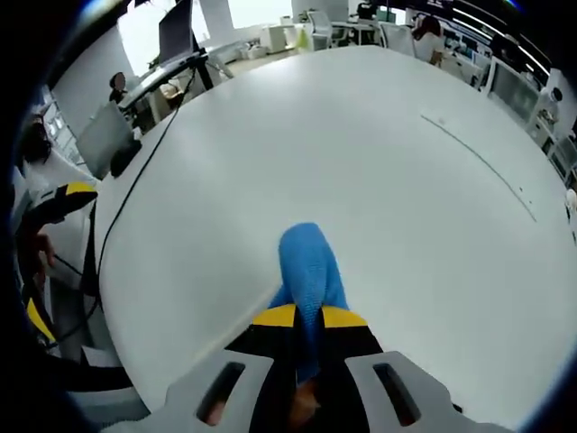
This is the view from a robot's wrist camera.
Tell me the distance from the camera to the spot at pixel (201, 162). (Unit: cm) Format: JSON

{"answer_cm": 22.2}

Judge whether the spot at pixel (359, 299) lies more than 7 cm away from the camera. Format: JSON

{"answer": true}

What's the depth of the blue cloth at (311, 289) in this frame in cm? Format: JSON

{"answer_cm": 11.0}

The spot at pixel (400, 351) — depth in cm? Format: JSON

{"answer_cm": 10.5}

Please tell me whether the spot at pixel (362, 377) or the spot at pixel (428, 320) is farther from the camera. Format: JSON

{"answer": "spot at pixel (428, 320)"}

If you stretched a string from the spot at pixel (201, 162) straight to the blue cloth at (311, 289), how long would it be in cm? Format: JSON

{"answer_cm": 21.3}

